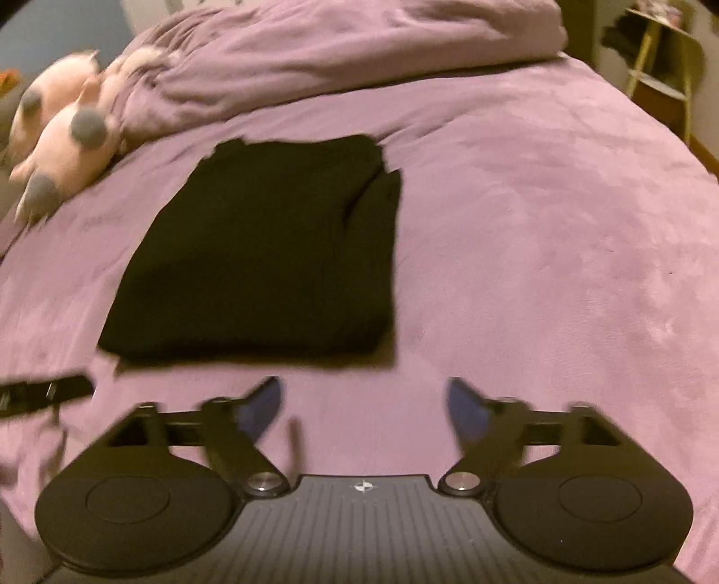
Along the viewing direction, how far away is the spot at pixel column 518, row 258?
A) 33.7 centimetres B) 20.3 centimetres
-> B) 20.3 centimetres
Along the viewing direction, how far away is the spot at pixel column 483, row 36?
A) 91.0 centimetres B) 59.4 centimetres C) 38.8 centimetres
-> C) 38.8 centimetres
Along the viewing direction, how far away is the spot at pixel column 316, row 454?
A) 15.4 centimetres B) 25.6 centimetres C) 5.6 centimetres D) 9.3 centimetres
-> A) 15.4 centimetres
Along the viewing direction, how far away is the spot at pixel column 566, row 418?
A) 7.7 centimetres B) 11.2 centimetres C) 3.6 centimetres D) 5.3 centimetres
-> A) 7.7 centimetres
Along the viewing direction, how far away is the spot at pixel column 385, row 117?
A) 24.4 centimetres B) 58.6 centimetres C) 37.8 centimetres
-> C) 37.8 centimetres
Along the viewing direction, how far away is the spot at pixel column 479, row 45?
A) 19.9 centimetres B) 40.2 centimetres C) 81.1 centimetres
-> B) 40.2 centimetres
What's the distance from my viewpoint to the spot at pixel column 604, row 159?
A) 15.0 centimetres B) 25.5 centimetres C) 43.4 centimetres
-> B) 25.5 centimetres
